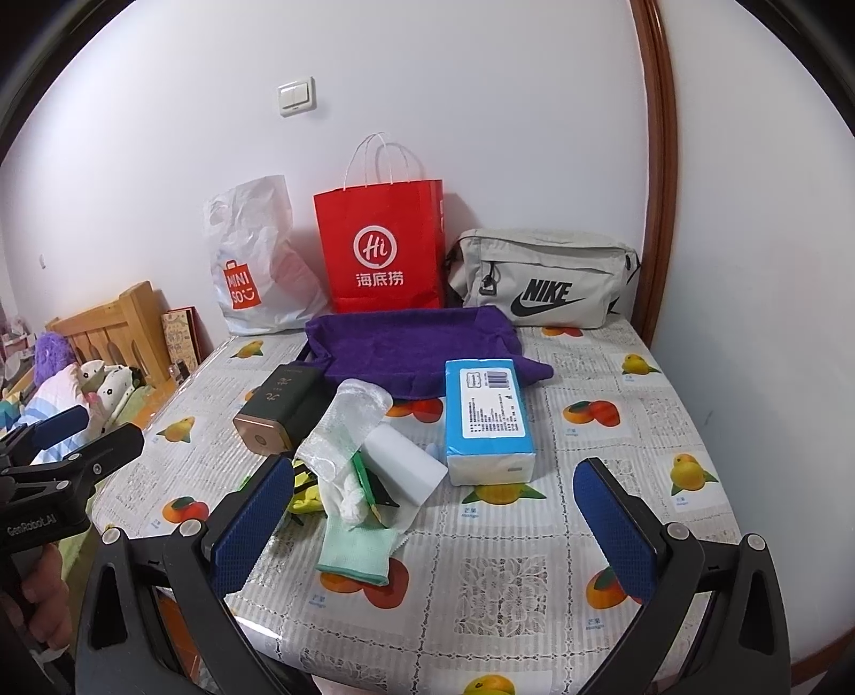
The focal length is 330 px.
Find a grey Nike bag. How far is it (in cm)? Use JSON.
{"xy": [541, 276], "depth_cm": 56.9}
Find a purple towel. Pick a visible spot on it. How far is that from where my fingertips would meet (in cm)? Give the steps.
Where the fingertips would meet: at (437, 454), depth ≈ 12.9 cm
Purple towel: at (399, 350), depth ≈ 56.8 cm
Forward = object depth − fingertip depth = 56.8 − 12.9 = 43.9 cm
Right of the fingertips ≈ -6.1 cm
Down from the fingertips ≈ -5.9 cm
Distance = √(forward² + right² + down²) = √(43.9² + (-6.1)² + (-5.9)²) = 44.7 cm
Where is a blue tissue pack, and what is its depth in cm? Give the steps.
Location: (488, 435)
Edges: (446, 423), (527, 420)
Size in the image = √((527 − 446)² + (423 − 420)²) = 81 px
Actual size ≈ 8.7 cm
Distance = focal length × actual size / size in the image = 330 × 8.7 / 81 = 35.4 cm
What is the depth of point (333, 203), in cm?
55.0
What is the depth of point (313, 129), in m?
0.562
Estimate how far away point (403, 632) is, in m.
0.206
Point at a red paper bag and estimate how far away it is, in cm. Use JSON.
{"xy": [381, 232], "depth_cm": 57.2}
